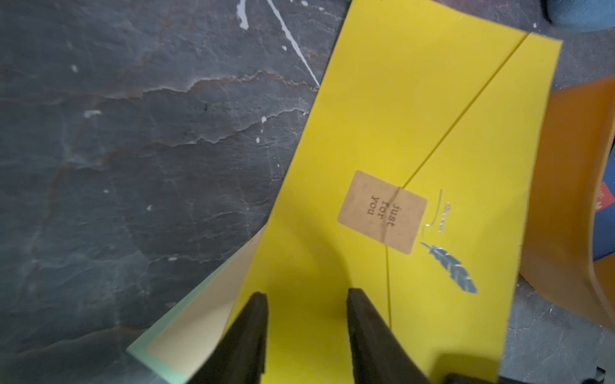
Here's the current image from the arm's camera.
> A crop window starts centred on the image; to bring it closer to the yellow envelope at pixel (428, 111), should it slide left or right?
right
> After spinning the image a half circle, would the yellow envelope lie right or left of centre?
left
